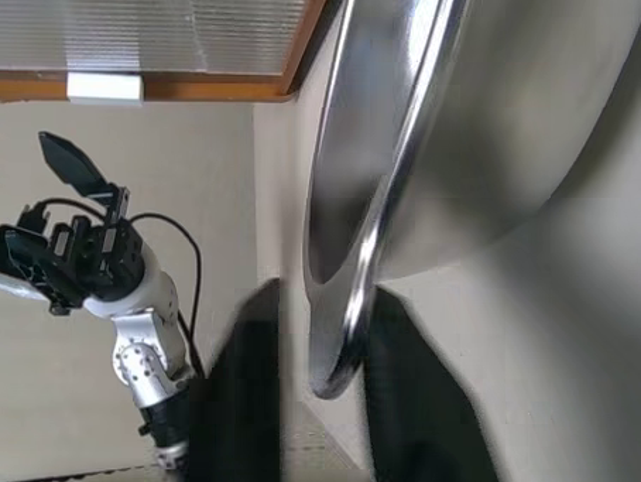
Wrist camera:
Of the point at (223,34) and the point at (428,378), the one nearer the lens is the point at (428,378).
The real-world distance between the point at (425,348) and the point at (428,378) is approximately 0.6 cm.
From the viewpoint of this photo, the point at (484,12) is 8.5 cm away.
